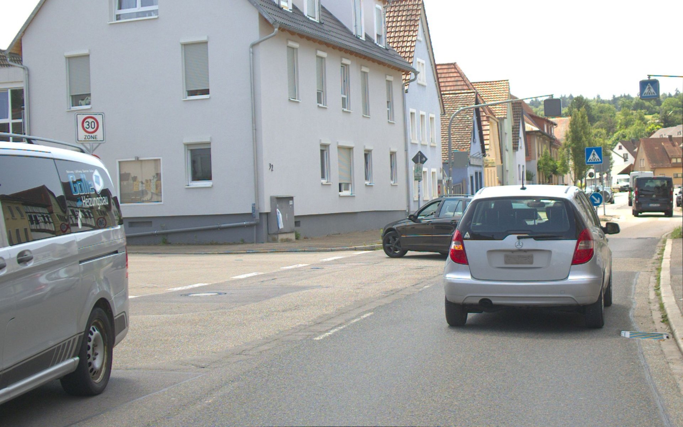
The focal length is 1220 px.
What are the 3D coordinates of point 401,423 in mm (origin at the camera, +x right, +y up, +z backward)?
(418, -1425, -8149)

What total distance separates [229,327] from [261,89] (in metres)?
22.7

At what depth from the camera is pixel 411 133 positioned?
1978 inches

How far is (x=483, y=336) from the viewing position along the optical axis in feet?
42.7

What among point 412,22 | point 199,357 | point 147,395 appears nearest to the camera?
point 147,395

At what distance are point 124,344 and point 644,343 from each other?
587 centimetres

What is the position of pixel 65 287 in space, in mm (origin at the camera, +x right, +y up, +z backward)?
(-1832, -520, -8153)

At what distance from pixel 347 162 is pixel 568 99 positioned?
20194mm

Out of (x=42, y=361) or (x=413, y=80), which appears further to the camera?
(x=413, y=80)

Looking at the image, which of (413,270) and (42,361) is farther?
(413,270)

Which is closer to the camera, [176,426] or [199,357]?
[176,426]

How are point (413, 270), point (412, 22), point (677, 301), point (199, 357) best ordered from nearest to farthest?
point (199, 357) < point (677, 301) < point (413, 270) < point (412, 22)

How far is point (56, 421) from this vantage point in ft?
27.0

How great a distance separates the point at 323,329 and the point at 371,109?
104ft

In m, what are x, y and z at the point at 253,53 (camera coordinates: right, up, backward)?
(-2.54, 4.57, -36.15)

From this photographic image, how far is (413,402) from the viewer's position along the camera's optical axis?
8996 millimetres

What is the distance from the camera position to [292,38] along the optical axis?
37418 mm

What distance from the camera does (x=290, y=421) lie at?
325 inches

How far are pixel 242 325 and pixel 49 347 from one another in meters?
6.35

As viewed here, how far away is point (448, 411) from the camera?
8505 millimetres

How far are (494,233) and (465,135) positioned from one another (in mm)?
53445

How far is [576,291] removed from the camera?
12.8m

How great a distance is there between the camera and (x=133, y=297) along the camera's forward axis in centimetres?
973
